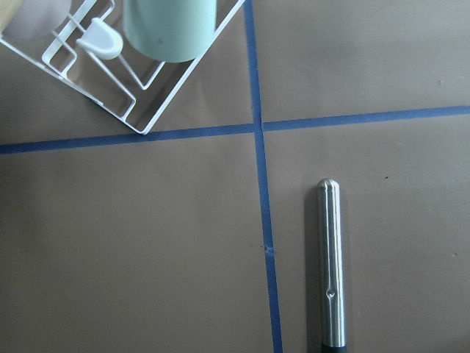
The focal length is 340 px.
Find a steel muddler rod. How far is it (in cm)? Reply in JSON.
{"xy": [330, 265], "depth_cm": 35.3}
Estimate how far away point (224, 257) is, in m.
0.37
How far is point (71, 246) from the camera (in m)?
0.36
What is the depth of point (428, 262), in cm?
37.5
